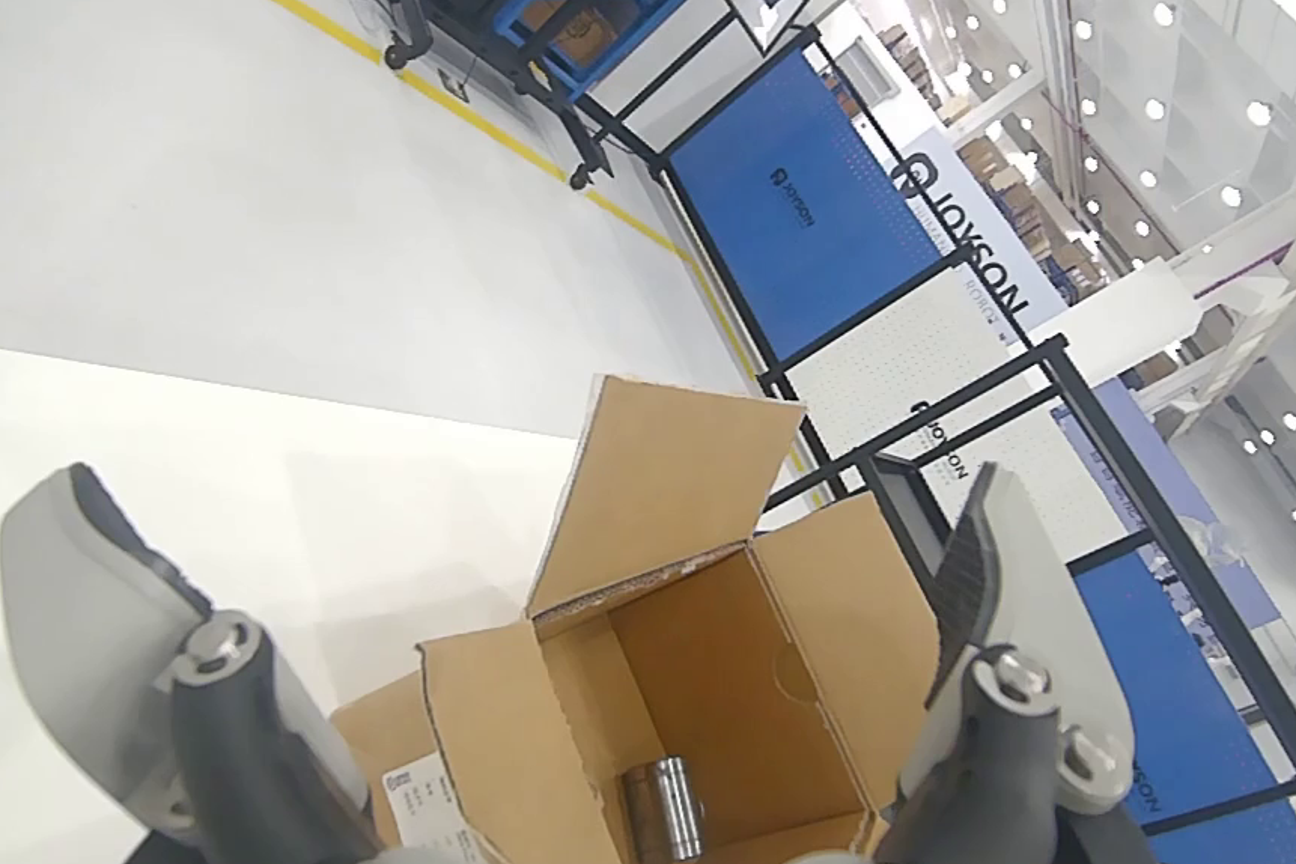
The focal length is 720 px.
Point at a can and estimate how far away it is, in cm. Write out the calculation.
Position in the image: (661, 815)
Edges: (625, 825), (702, 809)
Span in the image = sqrt((702 - 625)^2 + (825 - 809)^2) = 79 px
Physical span ≈ 6.0 cm
Depth = focal length * physical span / span in the image = 720 * 6.0 / 79 = 54.7 cm
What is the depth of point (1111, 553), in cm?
273.6
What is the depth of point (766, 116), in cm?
368.7
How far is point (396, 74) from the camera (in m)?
2.35
